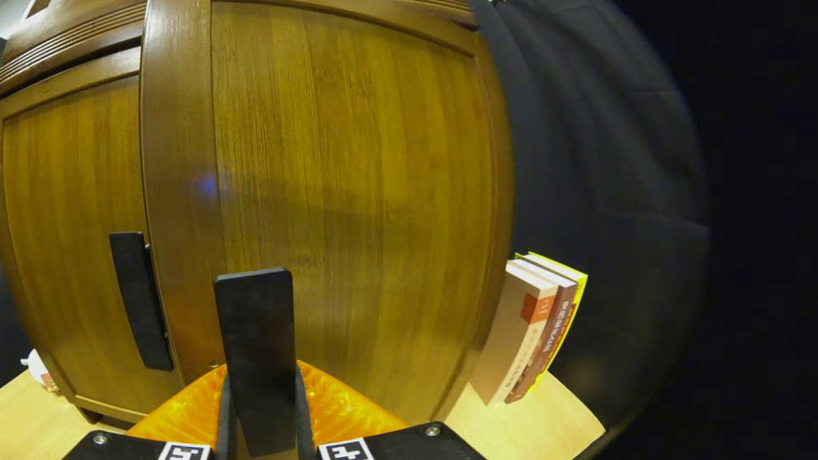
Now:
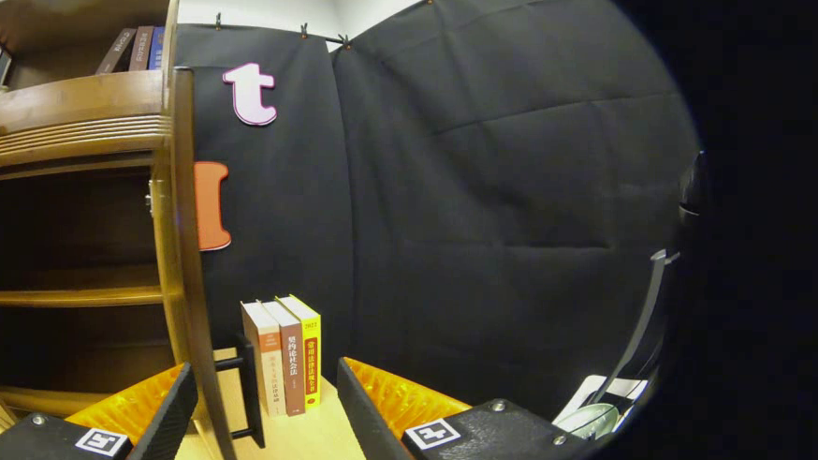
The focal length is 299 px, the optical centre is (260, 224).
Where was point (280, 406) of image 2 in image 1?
[506, 391]
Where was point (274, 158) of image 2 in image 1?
hidden
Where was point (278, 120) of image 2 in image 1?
hidden
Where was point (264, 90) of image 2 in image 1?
hidden
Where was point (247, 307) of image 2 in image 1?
[503, 270]
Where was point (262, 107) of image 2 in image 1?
hidden
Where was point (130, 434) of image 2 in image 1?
on the gripper
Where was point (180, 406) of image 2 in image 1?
on the gripper
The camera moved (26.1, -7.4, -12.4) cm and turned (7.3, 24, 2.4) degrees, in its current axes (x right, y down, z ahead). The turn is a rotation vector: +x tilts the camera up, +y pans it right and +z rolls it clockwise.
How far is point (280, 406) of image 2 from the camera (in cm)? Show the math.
In image 1: (506, 391)
Lens distortion: too large to triangulate
Depth ≈ 54.3 cm
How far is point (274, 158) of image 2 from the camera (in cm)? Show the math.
In image 1: hidden, so can't triangulate
Depth ≈ 109.1 cm
